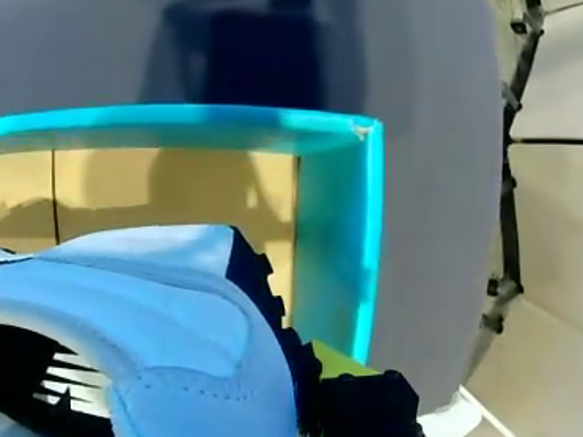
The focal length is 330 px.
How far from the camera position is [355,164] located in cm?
15.2

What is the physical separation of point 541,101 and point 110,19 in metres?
1.36

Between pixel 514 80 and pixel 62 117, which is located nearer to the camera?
pixel 62 117

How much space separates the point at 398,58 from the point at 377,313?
249 mm

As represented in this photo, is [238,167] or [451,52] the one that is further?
[451,52]

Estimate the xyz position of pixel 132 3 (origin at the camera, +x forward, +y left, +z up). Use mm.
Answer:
(223, 138, 188)

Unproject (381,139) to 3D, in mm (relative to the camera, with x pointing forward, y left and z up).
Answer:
(138, -39, 34)

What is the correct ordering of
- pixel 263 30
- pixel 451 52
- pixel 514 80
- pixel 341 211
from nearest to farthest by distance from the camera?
pixel 341 211 → pixel 263 30 → pixel 451 52 → pixel 514 80

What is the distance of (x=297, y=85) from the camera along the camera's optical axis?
0.27 meters

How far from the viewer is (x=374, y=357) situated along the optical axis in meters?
0.33

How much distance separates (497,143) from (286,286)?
27.8cm

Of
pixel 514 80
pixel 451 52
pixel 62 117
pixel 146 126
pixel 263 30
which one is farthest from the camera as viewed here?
pixel 514 80

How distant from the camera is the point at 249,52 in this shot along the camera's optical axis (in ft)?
0.83

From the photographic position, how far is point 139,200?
0.820 feet

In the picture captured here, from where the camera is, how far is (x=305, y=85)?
266 millimetres

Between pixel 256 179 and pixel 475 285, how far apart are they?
0.28 metres

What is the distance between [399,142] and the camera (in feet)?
0.95

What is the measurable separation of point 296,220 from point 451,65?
0.23 meters

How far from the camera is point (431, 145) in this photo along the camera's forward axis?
0.30 m

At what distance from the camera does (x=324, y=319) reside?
20.1 centimetres

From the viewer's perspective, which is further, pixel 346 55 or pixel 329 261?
pixel 346 55

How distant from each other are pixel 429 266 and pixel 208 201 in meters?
0.23

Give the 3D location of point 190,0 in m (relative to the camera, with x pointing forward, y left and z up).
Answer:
(0.233, 0.086, 0.188)
